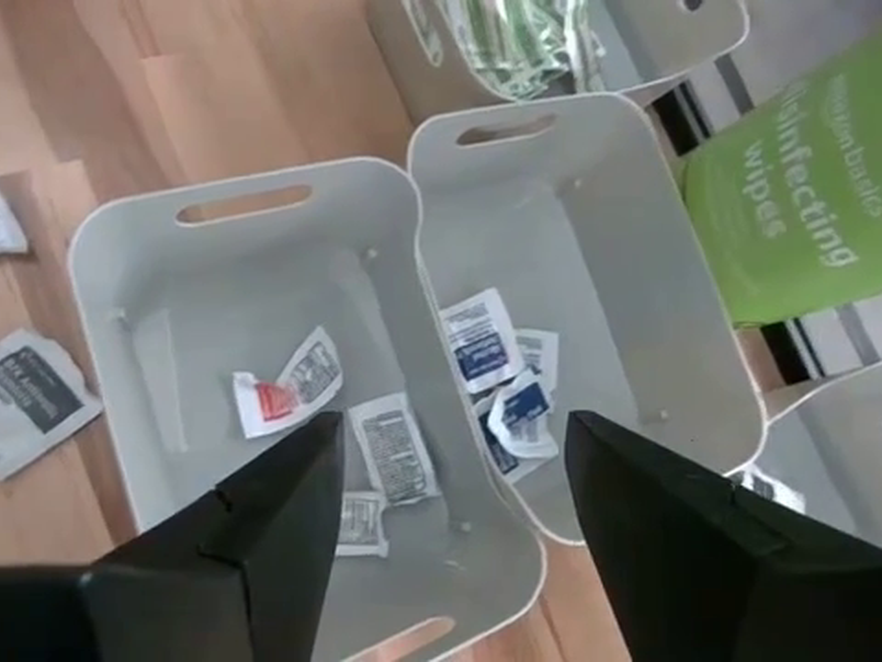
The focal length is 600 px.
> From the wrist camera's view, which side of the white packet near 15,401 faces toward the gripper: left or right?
right
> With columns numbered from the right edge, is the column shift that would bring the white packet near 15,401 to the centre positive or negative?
negative
